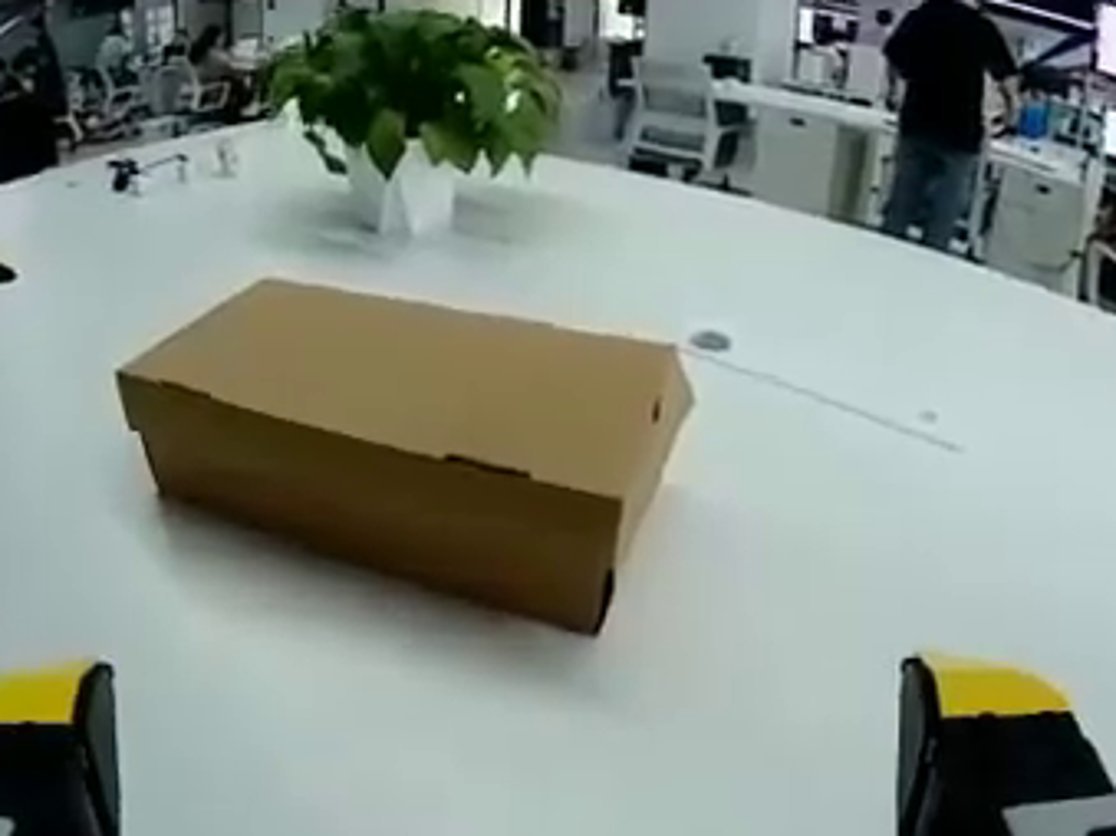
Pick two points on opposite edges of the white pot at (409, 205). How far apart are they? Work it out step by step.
True size: about 13.7 cm
Edge pixels: (354, 195), (456, 189)
Apparent size = sqrt((456 - 354)^2 + (195 - 189)^2) = 102 px
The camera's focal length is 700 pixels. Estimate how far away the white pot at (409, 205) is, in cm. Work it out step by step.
Distance from the camera = focal length * true size / apparent size = 700 * 13.7 / 102 = 94.0 cm
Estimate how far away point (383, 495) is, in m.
0.328
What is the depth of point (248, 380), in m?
0.361
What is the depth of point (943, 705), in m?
0.079
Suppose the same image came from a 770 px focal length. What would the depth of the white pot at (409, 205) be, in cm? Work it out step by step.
Distance from the camera = focal length * true size / apparent size = 770 * 13.7 / 102 = 103.4 cm
